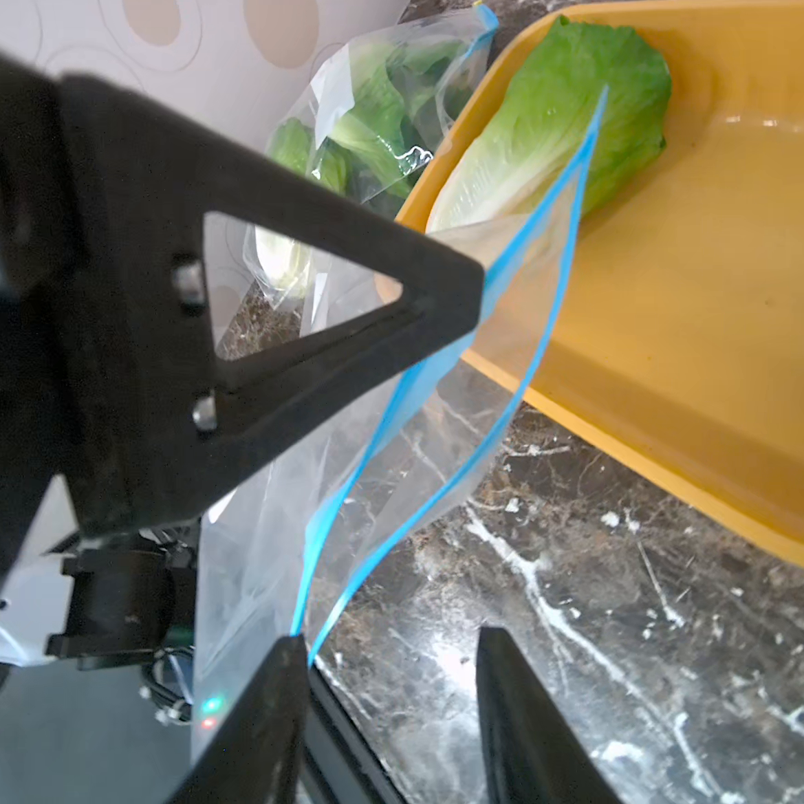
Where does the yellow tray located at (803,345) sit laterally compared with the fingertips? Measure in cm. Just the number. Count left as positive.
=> -22.7
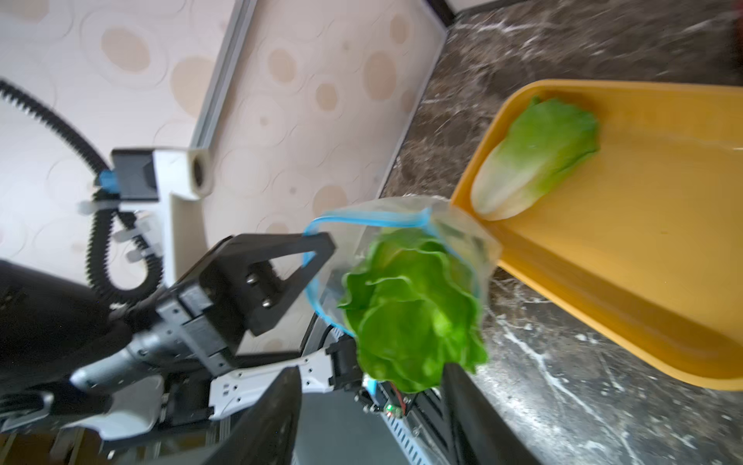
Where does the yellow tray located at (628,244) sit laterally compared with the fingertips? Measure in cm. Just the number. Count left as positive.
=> -32.2
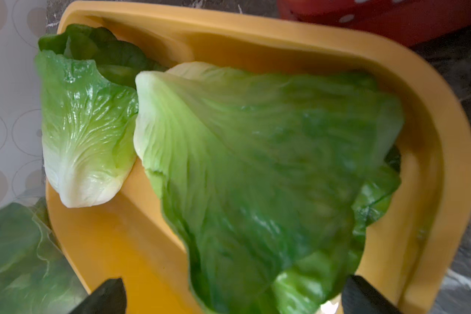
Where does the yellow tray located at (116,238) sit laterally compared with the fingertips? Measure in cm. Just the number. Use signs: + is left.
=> +14.5
